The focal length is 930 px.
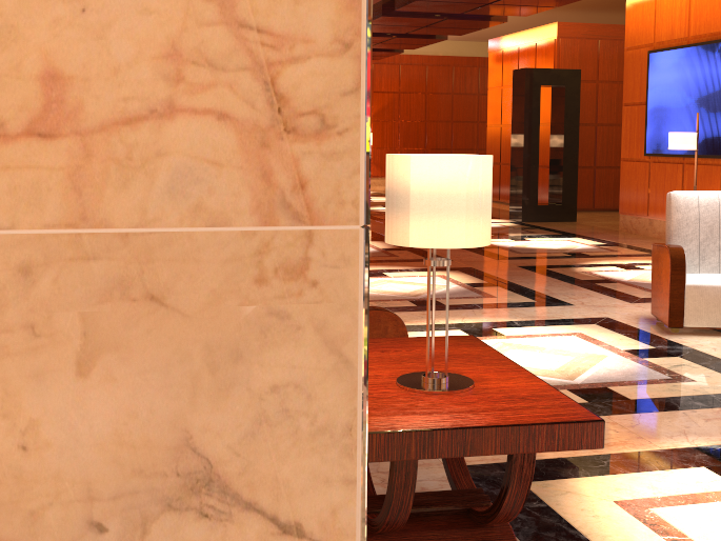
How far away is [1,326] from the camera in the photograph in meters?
1.20

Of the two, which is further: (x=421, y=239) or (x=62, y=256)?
(x=421, y=239)

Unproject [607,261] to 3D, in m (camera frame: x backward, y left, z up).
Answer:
(-10.35, -2.74, 0.10)

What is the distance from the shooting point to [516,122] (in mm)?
15244

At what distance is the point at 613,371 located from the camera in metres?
5.43

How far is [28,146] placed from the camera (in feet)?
3.85

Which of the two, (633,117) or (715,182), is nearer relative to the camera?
(715,182)

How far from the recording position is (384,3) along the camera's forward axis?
14679 millimetres

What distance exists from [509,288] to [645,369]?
9.66ft

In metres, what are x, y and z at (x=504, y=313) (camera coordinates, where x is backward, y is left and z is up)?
(-7.19, -1.11, -0.32)

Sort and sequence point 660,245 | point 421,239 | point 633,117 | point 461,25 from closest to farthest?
point 421,239 < point 660,245 < point 633,117 < point 461,25

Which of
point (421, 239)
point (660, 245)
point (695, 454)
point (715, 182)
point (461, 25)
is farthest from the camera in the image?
point (461, 25)

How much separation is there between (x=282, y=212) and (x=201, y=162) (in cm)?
13

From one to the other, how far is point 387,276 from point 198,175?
25.7 ft

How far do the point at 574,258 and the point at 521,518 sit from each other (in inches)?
298

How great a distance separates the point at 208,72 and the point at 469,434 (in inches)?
63.6

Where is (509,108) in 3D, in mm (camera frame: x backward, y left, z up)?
(-19077, -3080, 3330)

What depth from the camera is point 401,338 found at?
3704 millimetres

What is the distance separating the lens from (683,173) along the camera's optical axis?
12.2 metres

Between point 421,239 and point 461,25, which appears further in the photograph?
point 461,25

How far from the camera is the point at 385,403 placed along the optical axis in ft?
9.17

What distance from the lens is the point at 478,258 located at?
1049cm

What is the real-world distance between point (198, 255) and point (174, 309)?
80mm
